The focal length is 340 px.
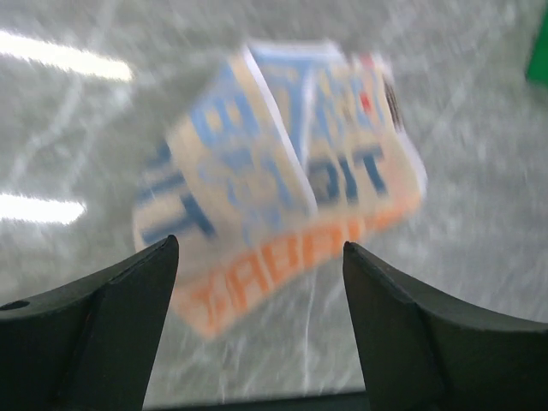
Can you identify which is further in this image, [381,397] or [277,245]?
[277,245]

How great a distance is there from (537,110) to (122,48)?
0.439 meters

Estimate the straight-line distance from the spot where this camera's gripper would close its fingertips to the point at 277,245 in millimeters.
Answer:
132

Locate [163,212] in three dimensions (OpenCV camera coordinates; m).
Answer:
(-0.069, 0.003, 0.212)

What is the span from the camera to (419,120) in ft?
1.077

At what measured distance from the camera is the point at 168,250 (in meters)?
0.137

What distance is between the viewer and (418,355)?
0.073 metres

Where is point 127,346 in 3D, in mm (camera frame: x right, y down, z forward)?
(-44, 42, 100)

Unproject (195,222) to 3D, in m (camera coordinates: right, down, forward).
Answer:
(-0.050, 0.009, 0.218)

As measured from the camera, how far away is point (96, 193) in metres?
0.243

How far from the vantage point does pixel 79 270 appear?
25.1 centimetres

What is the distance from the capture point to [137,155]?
246 mm

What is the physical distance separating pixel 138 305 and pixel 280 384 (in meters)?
0.288

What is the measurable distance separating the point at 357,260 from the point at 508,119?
1.177 feet

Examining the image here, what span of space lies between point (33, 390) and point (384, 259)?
33.5cm

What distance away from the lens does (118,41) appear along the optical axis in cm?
22.5

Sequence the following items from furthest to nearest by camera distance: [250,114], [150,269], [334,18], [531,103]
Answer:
[531,103] > [334,18] > [250,114] > [150,269]

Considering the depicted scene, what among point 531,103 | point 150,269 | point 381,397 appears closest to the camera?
point 381,397

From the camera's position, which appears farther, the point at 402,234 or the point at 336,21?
the point at 402,234

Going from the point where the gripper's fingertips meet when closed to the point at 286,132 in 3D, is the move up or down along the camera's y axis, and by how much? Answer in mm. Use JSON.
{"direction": "up", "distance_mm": 69}

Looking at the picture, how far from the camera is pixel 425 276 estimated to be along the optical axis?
15.09 inches

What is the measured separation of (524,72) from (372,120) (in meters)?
0.215

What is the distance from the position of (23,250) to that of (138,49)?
163 millimetres

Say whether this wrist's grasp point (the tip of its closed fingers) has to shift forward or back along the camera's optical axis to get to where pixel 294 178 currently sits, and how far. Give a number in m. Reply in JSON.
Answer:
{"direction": "forward", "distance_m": 0.092}

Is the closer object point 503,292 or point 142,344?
point 142,344

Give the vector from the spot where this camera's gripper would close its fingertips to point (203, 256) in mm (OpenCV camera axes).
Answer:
(-39, 14, 67)

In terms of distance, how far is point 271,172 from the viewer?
0.769 ft
